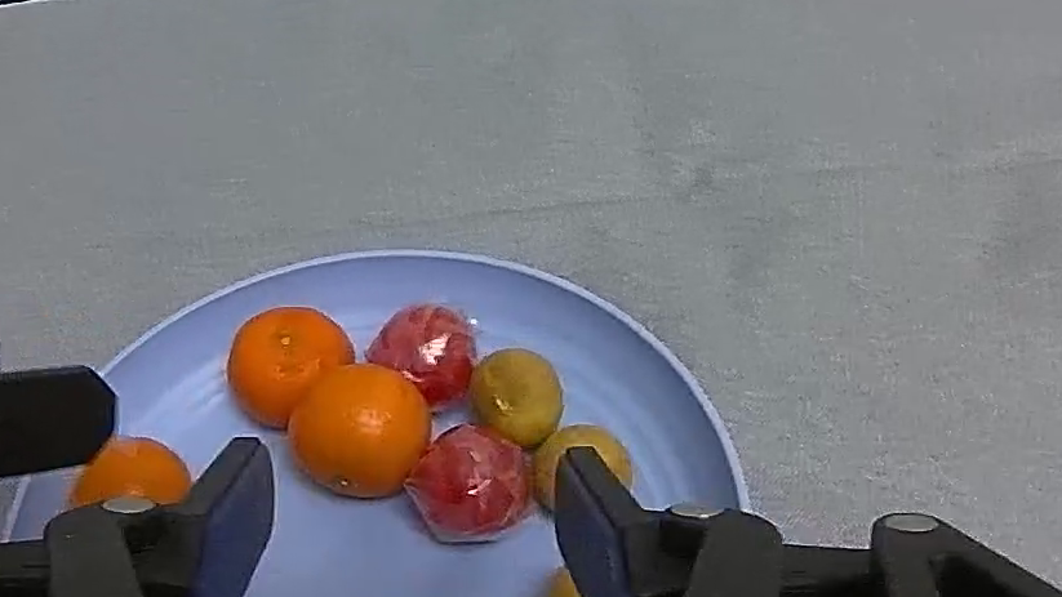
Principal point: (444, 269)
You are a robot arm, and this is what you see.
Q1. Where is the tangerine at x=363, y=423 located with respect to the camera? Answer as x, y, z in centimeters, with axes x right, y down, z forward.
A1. (-1.4, 4.8, 25.3)

